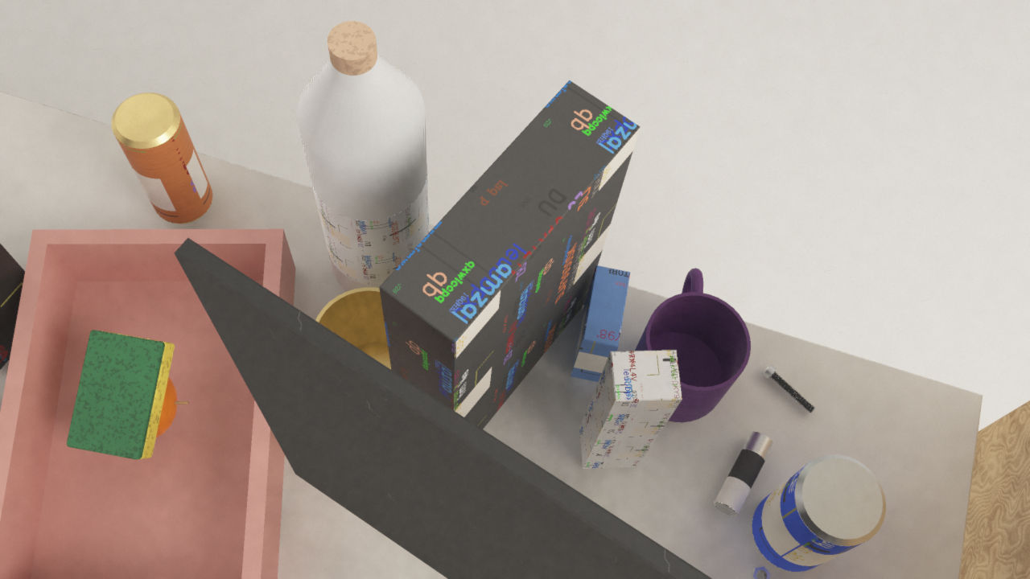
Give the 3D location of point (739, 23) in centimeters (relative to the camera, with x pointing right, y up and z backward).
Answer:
(41.0, 48.5, -187.5)

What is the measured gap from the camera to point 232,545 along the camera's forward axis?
0.81 metres

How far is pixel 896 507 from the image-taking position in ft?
2.81

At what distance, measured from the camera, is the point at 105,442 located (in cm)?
76.1

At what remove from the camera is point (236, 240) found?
838 millimetres

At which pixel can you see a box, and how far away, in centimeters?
[600,322], 81.3 centimeters

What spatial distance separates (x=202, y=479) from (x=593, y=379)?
33.2 cm

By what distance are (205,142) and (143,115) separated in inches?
36.48

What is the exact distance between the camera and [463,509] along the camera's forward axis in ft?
1.51

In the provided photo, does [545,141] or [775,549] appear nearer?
[545,141]

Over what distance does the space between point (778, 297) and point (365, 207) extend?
105.4cm

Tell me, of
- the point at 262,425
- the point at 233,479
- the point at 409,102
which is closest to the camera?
the point at 409,102

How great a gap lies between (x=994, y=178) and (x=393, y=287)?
4.870 feet

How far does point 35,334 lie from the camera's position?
0.80m

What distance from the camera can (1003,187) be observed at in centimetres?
176.3

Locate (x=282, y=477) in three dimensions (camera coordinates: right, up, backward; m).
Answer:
(-0.188, -0.152, -0.833)

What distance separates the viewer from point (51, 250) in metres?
0.84

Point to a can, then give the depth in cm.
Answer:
[162,157], 82.2 cm

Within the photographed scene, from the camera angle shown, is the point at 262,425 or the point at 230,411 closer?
the point at 262,425
